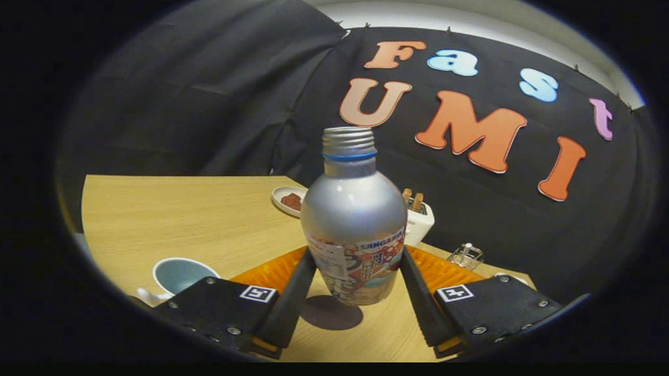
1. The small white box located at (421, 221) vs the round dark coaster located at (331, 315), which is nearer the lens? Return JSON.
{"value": "round dark coaster"}
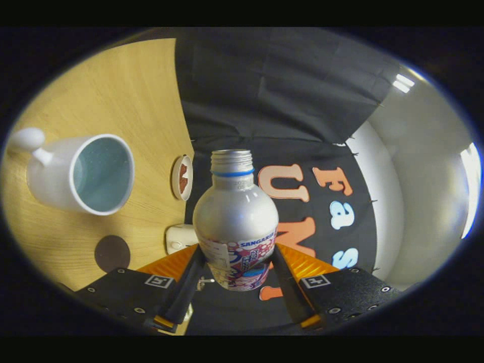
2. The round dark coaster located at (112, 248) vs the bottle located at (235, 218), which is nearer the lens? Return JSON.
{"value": "bottle"}
